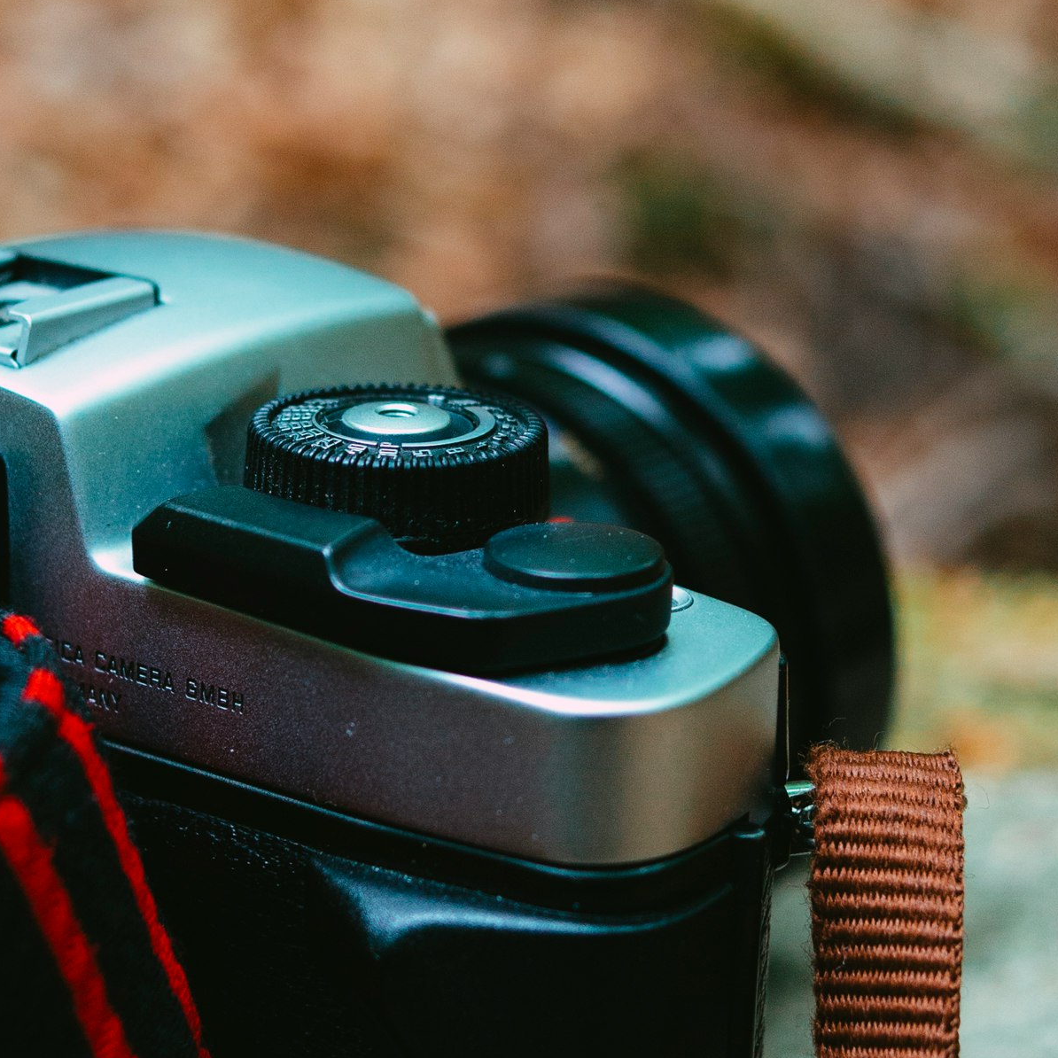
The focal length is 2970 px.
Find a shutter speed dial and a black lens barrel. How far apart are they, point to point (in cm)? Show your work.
Shutter speed dial: at (406, 462), depth ≈ 26.7 cm
Black lens barrel: at (714, 479), depth ≈ 31.9 cm
Gap across the image ≈ 3.3 cm
Depth gap = 31.9 − 26.7 = 5.2 cm
Total distance = √(gap across the image² + depth gap²) = √(3.3² + 5.2²) = 6.2 cm
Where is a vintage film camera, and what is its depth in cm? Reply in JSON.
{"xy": [338, 774], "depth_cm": 26.1}
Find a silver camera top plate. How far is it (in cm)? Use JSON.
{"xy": [158, 433], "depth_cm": 27.8}
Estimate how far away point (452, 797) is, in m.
0.255
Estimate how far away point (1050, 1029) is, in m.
0.356
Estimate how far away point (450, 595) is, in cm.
25.4
